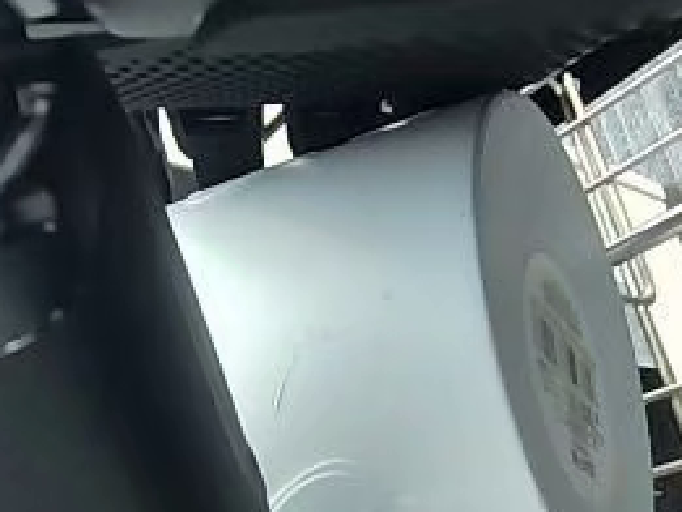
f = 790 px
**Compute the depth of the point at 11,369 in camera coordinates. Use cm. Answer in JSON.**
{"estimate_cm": 5.7}

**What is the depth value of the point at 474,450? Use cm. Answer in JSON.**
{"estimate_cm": 9.8}

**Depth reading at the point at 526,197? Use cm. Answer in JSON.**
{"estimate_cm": 11.3}

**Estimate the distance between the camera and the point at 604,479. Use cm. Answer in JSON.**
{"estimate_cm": 11.4}

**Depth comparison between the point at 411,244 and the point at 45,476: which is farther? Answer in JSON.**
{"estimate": "point at 411,244"}

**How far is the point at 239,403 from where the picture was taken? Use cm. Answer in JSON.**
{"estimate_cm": 10.7}

